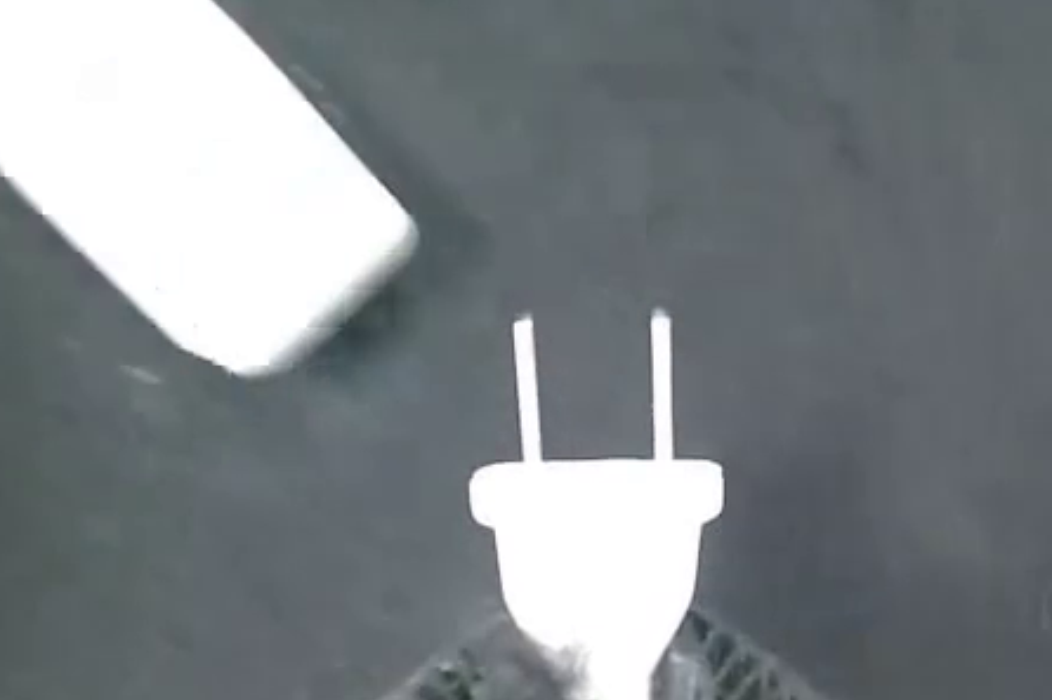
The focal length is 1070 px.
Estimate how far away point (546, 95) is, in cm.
14.6
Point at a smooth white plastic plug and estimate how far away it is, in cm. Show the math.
Position in the image: (597, 538)
Edges: (504, 595), (702, 526)
Apparent size = √((702 - 504)² + (595 - 526)²) = 210 px
Actual size ≈ 2.2 cm
Distance from the camera = focal length · actual size / apparent size = 1070 · 2.2 / 210 = 11.2 cm
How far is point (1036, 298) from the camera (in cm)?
16.1
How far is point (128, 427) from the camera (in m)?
0.147
